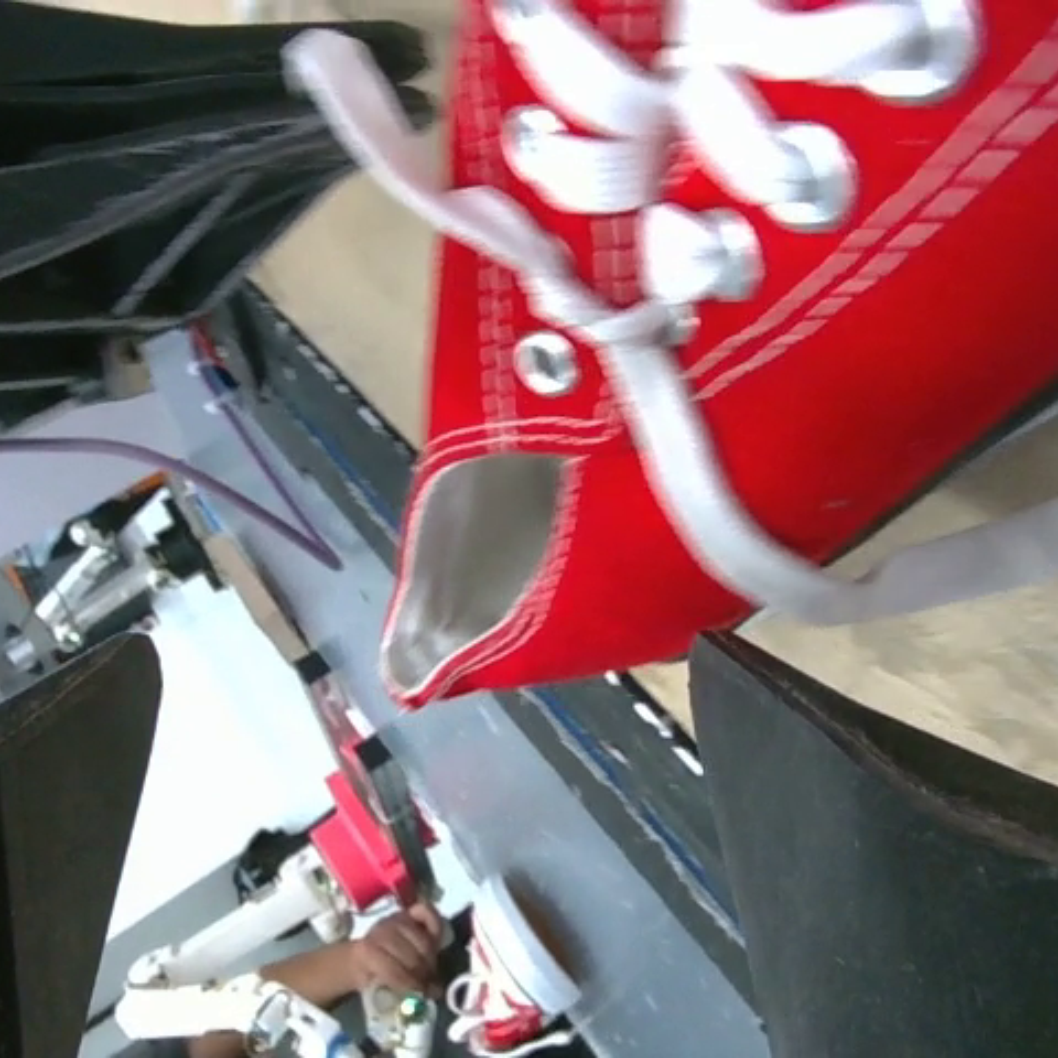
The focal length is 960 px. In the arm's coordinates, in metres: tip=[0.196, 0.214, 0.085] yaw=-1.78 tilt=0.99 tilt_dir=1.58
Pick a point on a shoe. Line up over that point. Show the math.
Shoe: at (825, 225)
Spot straight below the gripper: (545, 564)
Error right in the picture: about 0.014 m
Error up in the picture: about 0.078 m
Picture right, in the arm's axes = (cos(yaw), sin(yaw)) = (cos(-1.78), sin(-1.78)) = (-0.208, -0.978)
Picture up, in the arm's axes = (-sin(yaw), cos(yaw)) = (0.978, -0.208)
Move = error right * picture right + error up * picture up = 0.014 * (-0.208, -0.978) + 0.078 * (0.978, -0.208) = (0.073, -0.030) m
New position = tip + move = (0.196, 0.214) + (0.073, -0.030) = (0.269, 0.184) m
Length of the move = sqrt(0.073^2 + (-0.030)^2) = 0.079 m
Lined up before the move (within 0.02 m)? 0.079 >= 0.02, so no
